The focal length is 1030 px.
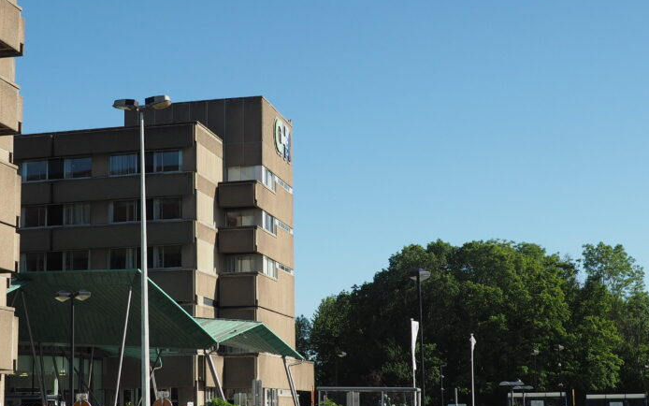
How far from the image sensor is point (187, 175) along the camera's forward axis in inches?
2567

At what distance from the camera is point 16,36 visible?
154 feet

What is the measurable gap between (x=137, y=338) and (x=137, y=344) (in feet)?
8.41

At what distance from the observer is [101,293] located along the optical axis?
45978 millimetres

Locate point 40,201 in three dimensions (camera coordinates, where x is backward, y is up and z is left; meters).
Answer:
(-67.53, 0.10, 18.76)

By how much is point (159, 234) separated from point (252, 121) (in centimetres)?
1153

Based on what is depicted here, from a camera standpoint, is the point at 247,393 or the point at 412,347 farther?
the point at 247,393

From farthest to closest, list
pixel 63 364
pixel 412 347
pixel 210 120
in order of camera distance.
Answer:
pixel 210 120, pixel 63 364, pixel 412 347

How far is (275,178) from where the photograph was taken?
74.0m

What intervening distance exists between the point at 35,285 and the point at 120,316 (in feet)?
13.8

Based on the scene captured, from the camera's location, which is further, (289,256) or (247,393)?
(289,256)

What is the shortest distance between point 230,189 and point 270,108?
307 inches

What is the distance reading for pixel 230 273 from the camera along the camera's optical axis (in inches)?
2711

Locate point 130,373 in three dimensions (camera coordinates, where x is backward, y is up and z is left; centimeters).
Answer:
(-6375, -1066, 1212)

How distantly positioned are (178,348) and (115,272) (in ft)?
21.5

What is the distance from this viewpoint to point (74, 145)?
6773cm

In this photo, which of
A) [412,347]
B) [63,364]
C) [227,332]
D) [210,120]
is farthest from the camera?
[210,120]

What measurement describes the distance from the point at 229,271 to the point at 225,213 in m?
4.05

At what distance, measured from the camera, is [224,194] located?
69.2m

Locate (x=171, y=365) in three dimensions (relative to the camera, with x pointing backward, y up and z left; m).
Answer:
(-62.80, -9.96, 9.39)

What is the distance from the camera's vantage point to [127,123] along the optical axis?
74.0 meters

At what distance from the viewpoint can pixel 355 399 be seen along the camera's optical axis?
1660 inches

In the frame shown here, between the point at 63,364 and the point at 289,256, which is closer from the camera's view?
the point at 63,364
